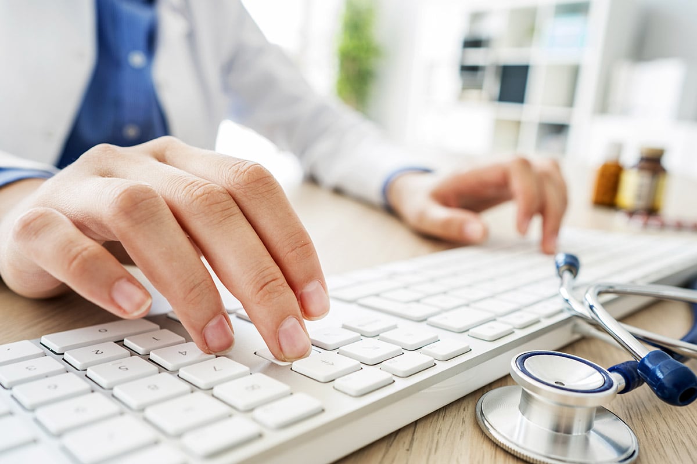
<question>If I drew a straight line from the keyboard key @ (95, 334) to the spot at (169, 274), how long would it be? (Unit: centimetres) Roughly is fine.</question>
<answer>It's about 3 cm.</answer>
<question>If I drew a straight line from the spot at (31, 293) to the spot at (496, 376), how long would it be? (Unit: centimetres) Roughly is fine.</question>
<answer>It's about 15 cm.</answer>
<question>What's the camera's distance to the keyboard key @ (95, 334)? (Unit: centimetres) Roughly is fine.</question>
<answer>The keyboard key @ (95, 334) sits about 20 cm away.</answer>
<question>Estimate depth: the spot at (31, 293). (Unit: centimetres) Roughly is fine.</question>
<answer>The depth is 23 cm.</answer>
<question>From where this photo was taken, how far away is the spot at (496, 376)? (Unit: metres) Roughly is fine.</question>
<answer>The depth is 0.20 m.</answer>
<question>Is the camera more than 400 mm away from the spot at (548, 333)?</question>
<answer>No</answer>
